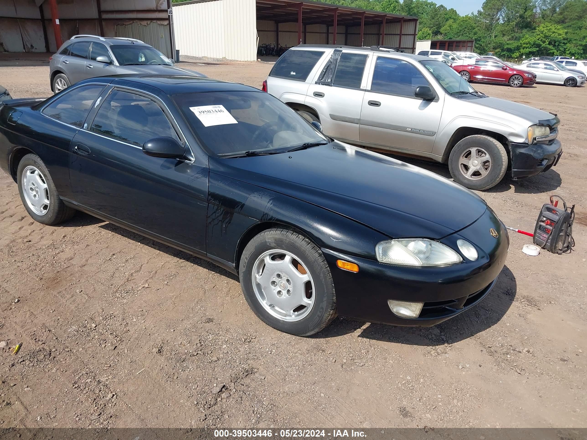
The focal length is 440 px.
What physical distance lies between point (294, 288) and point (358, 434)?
0.96 m

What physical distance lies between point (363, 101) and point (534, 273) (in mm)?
3807

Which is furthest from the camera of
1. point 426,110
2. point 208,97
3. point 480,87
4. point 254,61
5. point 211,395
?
point 254,61

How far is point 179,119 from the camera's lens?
3.41 meters

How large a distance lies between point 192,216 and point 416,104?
14.7 feet

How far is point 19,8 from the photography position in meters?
28.2

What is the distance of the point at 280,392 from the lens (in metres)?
2.57

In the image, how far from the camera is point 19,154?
4.61m

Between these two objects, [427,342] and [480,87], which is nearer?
[427,342]

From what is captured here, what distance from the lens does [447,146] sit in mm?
6469

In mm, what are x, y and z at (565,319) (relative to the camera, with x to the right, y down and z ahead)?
(2087, 764, 3402)

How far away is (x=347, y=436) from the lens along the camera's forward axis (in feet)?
7.60

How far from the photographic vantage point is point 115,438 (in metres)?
2.23

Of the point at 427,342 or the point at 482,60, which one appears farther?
the point at 482,60

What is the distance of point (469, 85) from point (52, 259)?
21.5 ft

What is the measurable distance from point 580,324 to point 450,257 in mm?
1436

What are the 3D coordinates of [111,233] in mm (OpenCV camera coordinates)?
(-1863, 134, 4543)

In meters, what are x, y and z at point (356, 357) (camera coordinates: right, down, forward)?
(0.41, 0.90, 2.90)

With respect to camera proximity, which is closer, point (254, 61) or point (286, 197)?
point (286, 197)

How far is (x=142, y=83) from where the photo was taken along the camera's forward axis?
381 cm

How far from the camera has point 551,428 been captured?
7.83 ft

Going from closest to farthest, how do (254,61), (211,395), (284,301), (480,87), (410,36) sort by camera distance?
1. (211,395)
2. (284,301)
3. (480,87)
4. (254,61)
5. (410,36)

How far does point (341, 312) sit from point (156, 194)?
170 centimetres
